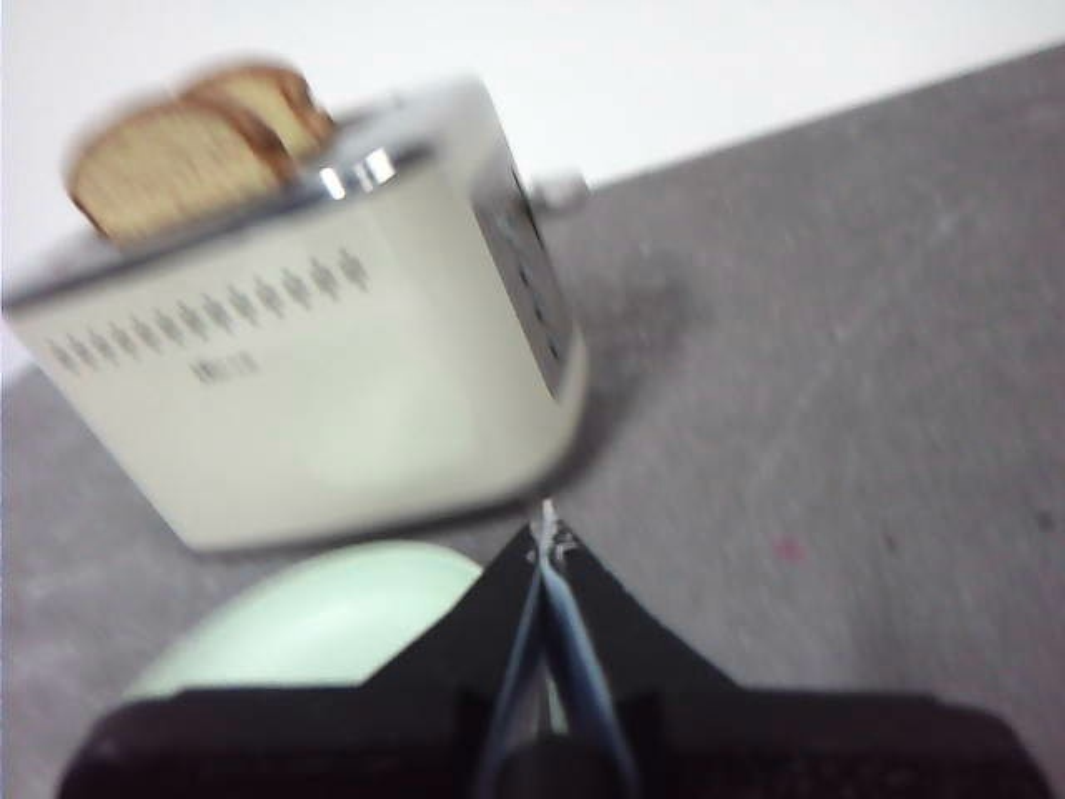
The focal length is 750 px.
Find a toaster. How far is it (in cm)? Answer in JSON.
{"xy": [350, 353], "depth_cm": 32.5}
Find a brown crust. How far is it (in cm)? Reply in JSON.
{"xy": [263, 142], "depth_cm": 30.2}
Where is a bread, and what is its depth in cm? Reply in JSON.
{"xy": [172, 162], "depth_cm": 30.4}
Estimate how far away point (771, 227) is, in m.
0.562
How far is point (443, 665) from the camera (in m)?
0.083
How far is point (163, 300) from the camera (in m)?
0.320
